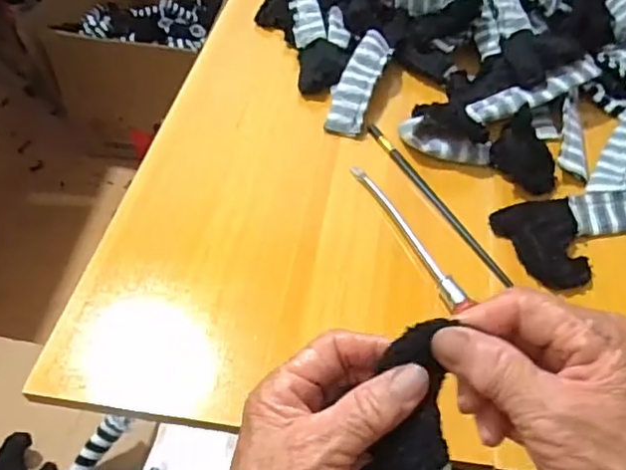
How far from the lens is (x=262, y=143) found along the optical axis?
1.745 feet

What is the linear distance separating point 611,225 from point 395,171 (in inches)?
7.08

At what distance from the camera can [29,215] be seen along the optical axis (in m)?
1.169

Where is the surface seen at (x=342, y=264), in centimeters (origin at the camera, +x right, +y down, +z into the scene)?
(2.3, 2.2, 44.2)

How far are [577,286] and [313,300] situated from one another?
19.4cm

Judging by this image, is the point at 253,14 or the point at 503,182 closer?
the point at 503,182

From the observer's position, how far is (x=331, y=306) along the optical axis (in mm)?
418

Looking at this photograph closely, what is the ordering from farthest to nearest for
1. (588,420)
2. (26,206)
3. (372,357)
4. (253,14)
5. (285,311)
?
(26,206) → (253,14) → (285,311) → (372,357) → (588,420)

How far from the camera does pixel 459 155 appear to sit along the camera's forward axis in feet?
1.636

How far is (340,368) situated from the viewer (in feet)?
0.912

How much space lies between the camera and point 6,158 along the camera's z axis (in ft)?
4.196

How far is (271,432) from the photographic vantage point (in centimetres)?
25.4

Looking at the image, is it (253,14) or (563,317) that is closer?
(563,317)

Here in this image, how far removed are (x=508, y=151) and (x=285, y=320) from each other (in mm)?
239

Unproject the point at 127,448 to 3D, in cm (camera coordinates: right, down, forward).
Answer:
(-18.6, 21.6, 59.8)

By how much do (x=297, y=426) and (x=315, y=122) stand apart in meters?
0.350

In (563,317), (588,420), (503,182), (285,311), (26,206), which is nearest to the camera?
(588,420)

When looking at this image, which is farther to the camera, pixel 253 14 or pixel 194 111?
pixel 253 14

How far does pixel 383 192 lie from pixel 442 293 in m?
0.110

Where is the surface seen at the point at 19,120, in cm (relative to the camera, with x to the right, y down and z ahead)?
(-67.5, -26.3, 137.9)

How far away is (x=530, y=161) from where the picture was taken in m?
0.477

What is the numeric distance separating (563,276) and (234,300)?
0.795 feet

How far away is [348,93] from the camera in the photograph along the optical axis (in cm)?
53.9
